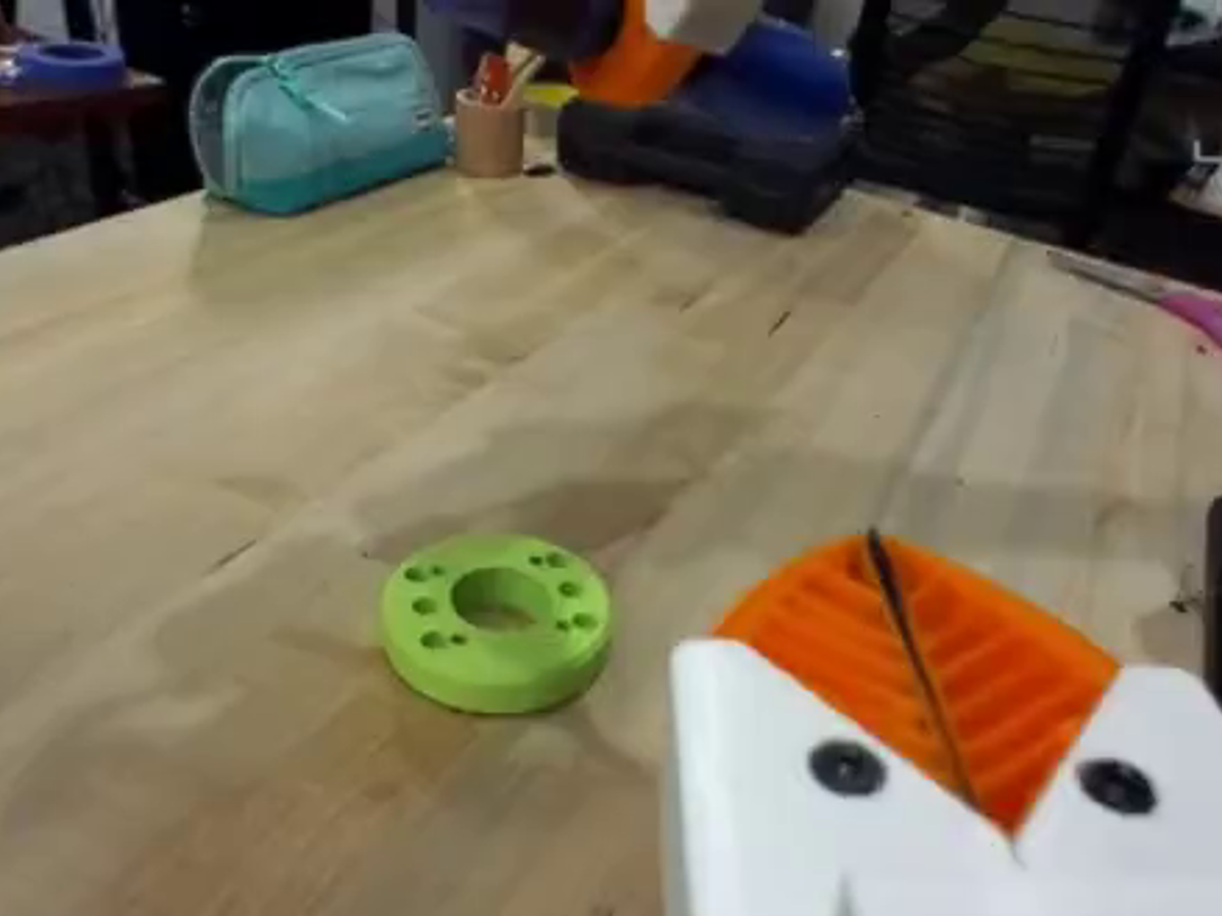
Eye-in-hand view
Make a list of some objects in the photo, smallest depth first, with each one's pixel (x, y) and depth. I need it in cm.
1. green round disc: [491, 622]; 40.6 cm
2. teal pencil case: [299, 129]; 70.0 cm
3. wooden pencil cup: [488, 140]; 82.5 cm
4. blue tape roll: [76, 65]; 117.4 cm

